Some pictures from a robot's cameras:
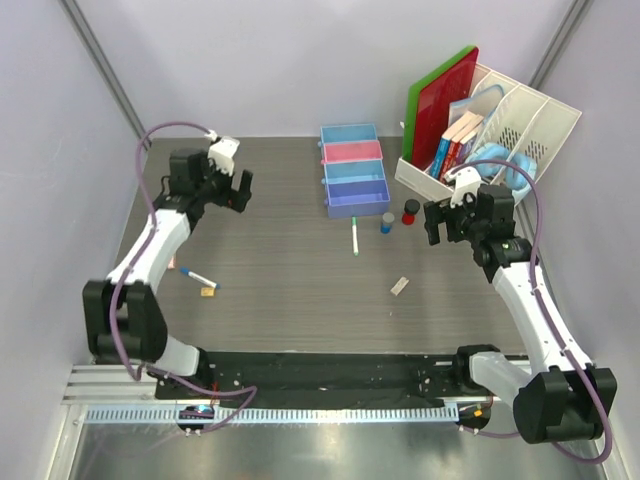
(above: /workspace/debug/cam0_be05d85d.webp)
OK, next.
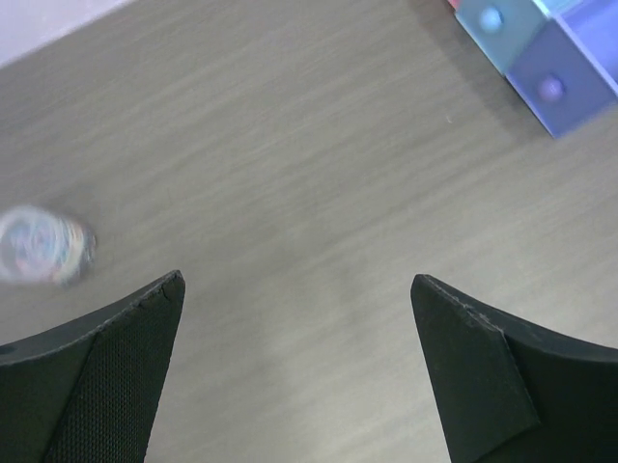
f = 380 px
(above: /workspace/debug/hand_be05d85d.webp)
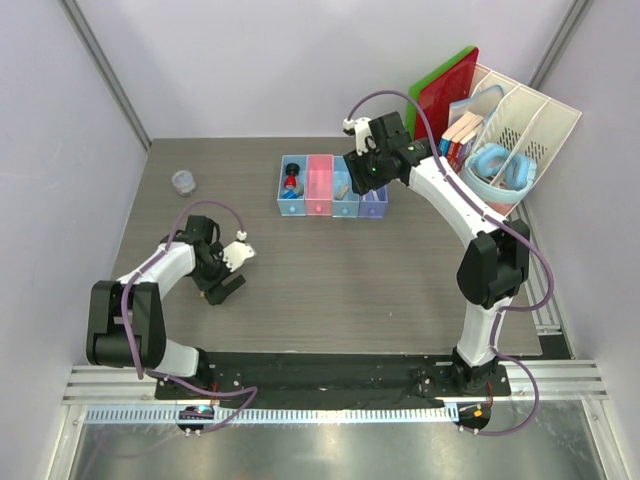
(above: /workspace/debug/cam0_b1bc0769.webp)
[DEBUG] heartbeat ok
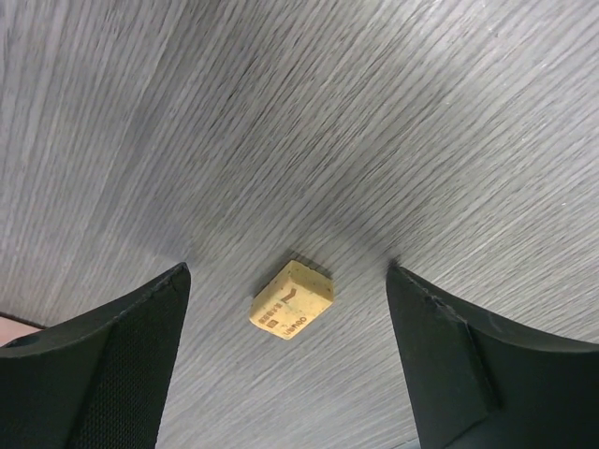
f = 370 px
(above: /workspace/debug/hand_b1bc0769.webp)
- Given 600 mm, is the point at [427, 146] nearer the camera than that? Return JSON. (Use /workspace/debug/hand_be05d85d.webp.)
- {"value": true}
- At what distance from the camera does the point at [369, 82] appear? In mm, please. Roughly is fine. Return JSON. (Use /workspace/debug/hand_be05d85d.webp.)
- {"value_mm": 347}
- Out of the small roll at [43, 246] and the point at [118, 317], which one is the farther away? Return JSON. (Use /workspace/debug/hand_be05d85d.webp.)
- {"value": "small roll at [43, 246]"}
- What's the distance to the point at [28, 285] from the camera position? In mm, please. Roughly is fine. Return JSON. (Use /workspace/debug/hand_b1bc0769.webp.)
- {"value_mm": 169}
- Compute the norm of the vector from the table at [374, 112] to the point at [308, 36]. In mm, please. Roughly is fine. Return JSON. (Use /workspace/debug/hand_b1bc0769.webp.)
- {"value_mm": 29}
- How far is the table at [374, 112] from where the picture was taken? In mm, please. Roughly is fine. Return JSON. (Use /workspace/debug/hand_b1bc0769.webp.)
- {"value_mm": 111}
